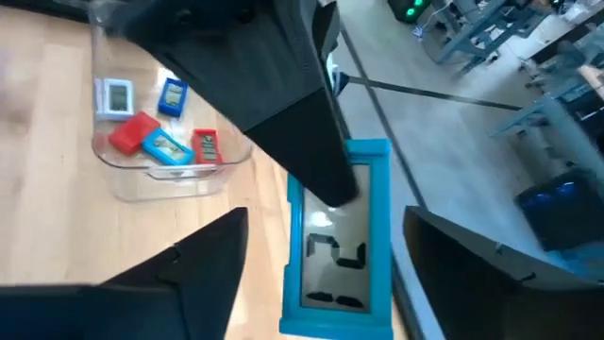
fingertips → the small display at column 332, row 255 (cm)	1.3
